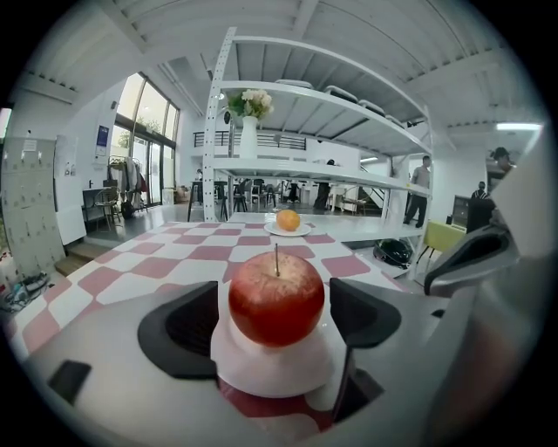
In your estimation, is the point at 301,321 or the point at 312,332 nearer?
the point at 301,321

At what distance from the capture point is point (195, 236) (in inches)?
13.50

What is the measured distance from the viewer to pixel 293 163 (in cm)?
60.8

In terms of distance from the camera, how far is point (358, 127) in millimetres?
827

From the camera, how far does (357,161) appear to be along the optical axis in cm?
379.6

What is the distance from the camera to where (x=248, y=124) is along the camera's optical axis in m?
0.585

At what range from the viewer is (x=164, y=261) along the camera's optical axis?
0.202 m

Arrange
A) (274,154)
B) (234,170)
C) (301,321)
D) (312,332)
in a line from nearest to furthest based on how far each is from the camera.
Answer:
(301,321), (312,332), (234,170), (274,154)

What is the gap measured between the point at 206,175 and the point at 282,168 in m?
0.357

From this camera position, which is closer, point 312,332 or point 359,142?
point 312,332

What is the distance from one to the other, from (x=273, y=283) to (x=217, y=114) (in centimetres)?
75.2

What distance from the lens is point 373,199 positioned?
492.6 centimetres

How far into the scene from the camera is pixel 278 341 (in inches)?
2.73

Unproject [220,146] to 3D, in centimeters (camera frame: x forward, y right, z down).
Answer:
(557.2, -279.5, -360.4)

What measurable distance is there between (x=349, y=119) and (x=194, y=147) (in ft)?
23.545

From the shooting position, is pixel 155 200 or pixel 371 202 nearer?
pixel 155 200

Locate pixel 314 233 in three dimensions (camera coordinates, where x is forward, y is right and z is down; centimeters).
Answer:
(40.6, 11.5, 4.1)

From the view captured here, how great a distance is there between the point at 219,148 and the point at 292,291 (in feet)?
23.321

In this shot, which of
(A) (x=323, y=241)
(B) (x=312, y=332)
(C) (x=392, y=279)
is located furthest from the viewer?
(A) (x=323, y=241)

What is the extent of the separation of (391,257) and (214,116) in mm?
1935

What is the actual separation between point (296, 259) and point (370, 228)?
3.915 feet

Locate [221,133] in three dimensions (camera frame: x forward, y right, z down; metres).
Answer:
(5.477, -2.752, -4.302)

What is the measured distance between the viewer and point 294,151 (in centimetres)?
593.2
